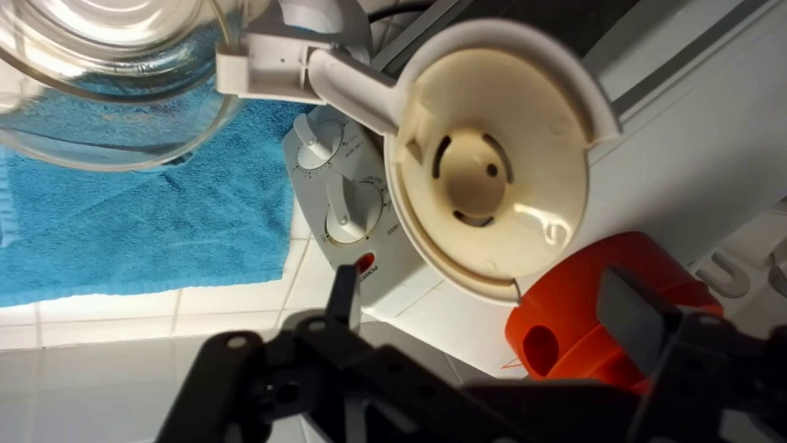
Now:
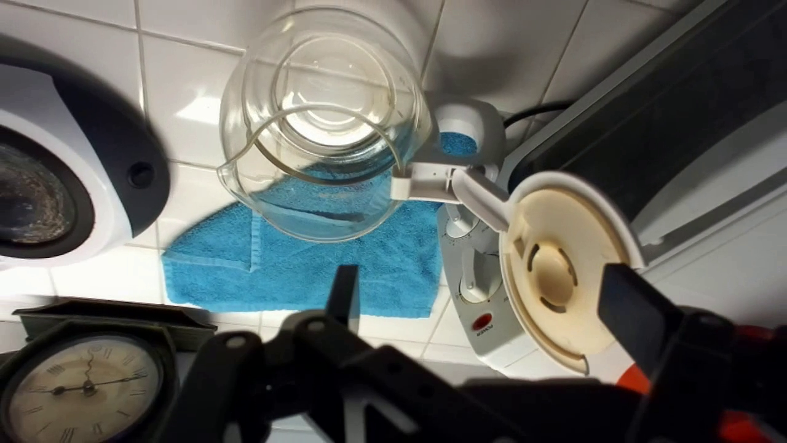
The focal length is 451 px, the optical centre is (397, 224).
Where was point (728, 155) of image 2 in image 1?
[643, 23]
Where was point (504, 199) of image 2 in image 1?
[389, 85]
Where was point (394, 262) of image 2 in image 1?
[230, 213]
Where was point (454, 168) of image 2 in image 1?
[311, 48]
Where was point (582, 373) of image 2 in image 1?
[514, 302]
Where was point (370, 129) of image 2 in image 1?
[178, 17]
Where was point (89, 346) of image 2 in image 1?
out of view
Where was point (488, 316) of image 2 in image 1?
[369, 256]
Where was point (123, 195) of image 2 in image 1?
out of view
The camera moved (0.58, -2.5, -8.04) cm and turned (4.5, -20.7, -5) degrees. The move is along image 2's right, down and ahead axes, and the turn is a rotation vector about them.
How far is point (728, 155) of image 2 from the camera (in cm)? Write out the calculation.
Match in image 1: (643, 23)
Lens distortion: small
Corrected for the turn = (643, 23) rotated by (-4.5, 20.7, 5) degrees = (928, 40)
Disparity in x = 928 - 728 = 200 px
Pixels from centre = 928 - 397 = 531 px
Depth = (focal length * move right - pixels from centre * move ahead) / disparity = (451 * 0.58 - 531 * (-8.04)) / 200 = (261.58 - (-4269.24)) / 200 = 4530.82 / 200 = 22.7 cm
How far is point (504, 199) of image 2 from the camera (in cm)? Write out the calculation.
Match in image 1: (389, 85)
Lens distortion: small
Corrected for the turn = (389, 85) rotated by (-4.5, 20.7, 5) degrees = (568, 123)
Disparity in y = 123 - 199 = -76 px
Pixels from centre = 123 - 224 = -101 px
Depth = (focal length * move down - pixels from centre * move ahead) / disparity = (451 * (-2.5) - (-101) * (-8.04)) / (-76) = (-1127.5 - 812.04) / (-76) = -1939.54 / (-76) = 25.5 cm
